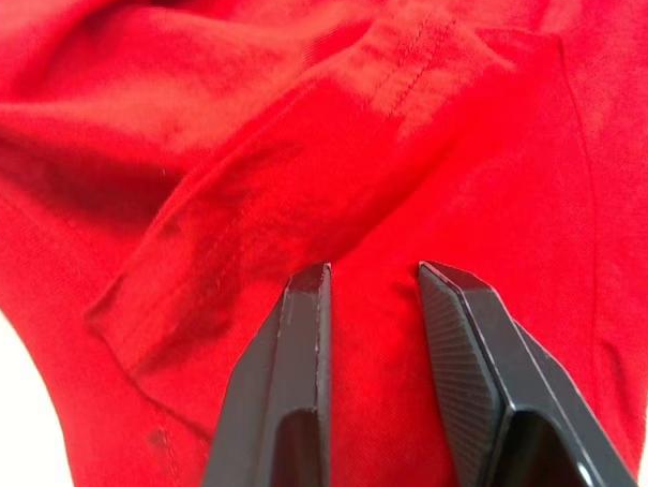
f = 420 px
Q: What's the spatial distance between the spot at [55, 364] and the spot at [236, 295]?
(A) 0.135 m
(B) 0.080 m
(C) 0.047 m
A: (C) 0.047 m
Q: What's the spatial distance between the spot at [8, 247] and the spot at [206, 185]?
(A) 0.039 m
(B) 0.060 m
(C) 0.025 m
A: (B) 0.060 m
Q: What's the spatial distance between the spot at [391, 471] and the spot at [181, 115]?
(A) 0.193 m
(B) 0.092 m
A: (B) 0.092 m
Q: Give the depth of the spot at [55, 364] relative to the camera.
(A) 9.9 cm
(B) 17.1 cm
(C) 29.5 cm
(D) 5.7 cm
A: (A) 9.9 cm
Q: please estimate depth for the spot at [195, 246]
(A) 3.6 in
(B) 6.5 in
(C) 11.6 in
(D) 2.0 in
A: (A) 3.6 in
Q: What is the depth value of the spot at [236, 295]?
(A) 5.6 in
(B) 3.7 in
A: (B) 3.7 in
